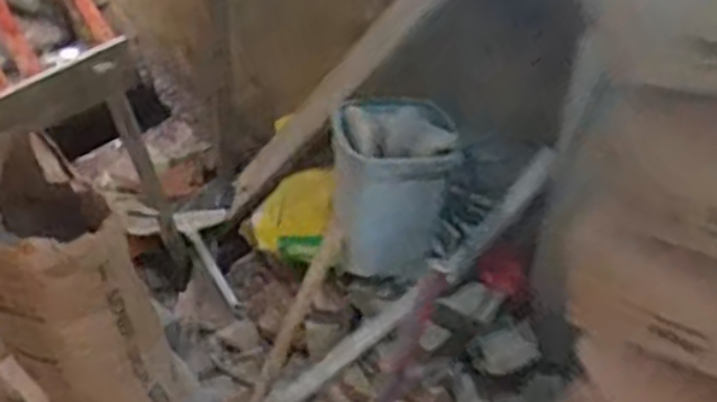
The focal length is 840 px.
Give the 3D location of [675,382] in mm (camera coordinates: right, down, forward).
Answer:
(267, 154, 738)

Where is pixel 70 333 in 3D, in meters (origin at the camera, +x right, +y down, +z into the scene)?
(-0.447, 0.205, 1.273)

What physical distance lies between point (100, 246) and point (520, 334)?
67.0cm

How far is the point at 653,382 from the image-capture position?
75.9cm

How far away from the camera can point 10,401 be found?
160.8cm

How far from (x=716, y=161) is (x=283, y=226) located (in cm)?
102.9

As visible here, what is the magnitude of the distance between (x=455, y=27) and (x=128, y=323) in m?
0.697

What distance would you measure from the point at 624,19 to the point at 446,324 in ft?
2.186

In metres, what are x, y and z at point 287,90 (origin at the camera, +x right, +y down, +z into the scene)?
(-0.155, -0.241, 1.813)

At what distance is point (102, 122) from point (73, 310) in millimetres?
885

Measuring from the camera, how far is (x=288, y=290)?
5.408 ft

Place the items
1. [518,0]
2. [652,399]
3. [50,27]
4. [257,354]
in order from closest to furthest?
[652,399]
[518,0]
[257,354]
[50,27]

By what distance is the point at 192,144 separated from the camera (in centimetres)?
220.2

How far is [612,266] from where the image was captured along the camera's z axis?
0.716 meters

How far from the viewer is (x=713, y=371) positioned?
0.698 metres

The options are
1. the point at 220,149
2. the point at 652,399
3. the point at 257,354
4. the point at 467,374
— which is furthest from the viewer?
the point at 220,149

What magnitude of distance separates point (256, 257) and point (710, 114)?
48.07 inches

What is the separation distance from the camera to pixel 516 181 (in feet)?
4.383

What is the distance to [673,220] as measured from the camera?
638mm

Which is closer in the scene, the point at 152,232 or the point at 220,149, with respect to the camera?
the point at 152,232

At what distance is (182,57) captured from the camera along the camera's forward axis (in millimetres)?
2115

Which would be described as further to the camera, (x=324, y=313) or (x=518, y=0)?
(x=324, y=313)

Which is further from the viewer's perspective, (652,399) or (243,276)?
(243,276)
